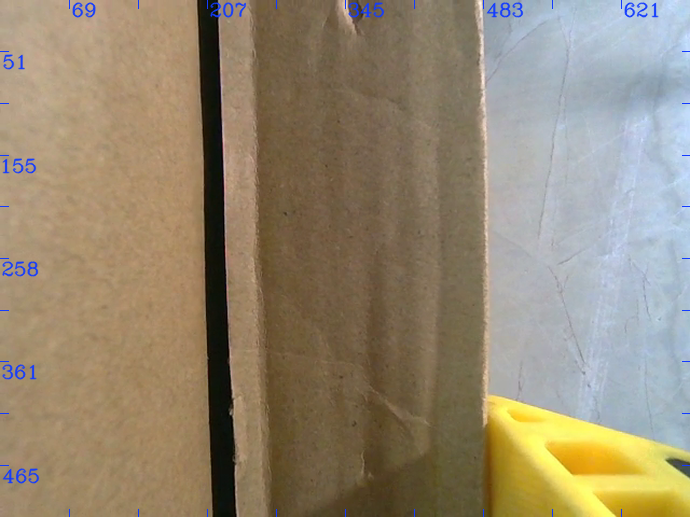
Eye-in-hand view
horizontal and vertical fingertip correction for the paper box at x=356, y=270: right 0cm; up 4cm
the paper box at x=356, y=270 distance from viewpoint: 7cm
